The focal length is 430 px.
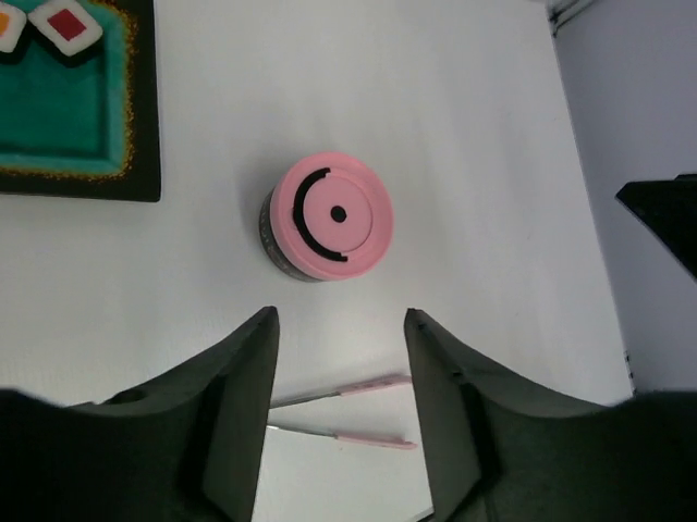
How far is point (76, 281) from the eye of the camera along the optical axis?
0.356m

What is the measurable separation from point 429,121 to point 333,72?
147mm

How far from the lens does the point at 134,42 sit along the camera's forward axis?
38.8 centimetres

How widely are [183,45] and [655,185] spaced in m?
0.429

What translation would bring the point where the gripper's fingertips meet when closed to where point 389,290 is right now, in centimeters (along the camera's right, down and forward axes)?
(4.8, 1.1, 35.2)

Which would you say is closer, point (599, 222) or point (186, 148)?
point (186, 148)

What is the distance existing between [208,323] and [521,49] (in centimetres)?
65.4

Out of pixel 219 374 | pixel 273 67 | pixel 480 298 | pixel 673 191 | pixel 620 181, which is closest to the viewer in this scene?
pixel 219 374

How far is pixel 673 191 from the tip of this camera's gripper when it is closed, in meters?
0.203

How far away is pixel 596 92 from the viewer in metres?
0.772

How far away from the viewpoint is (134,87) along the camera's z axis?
0.383 metres

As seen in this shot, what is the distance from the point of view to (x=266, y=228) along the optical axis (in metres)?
0.405

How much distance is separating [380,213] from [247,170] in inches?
5.74

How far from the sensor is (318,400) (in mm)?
438

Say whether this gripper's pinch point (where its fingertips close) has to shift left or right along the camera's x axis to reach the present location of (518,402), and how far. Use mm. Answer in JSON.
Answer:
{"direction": "right", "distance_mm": 29}

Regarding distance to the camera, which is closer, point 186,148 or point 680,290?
point 186,148

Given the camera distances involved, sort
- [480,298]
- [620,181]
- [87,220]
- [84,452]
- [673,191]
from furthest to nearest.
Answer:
[620,181] → [480,298] → [87,220] → [673,191] → [84,452]

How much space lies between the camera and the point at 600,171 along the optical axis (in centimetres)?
78.3

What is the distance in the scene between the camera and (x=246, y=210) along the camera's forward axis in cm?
43.4

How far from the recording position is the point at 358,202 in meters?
0.413

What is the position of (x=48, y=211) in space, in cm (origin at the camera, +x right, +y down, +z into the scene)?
(-25.4, -4.5, 35.3)

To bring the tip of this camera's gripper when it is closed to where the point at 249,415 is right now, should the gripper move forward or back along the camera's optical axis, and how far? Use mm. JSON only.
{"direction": "back", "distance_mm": 47}

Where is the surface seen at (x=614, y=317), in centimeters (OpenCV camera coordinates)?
(44.7, 8.8, 71.0)

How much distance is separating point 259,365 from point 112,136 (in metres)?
0.349

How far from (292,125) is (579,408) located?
457mm

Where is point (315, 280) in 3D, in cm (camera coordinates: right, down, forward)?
(-3.5, 1.5, 42.7)
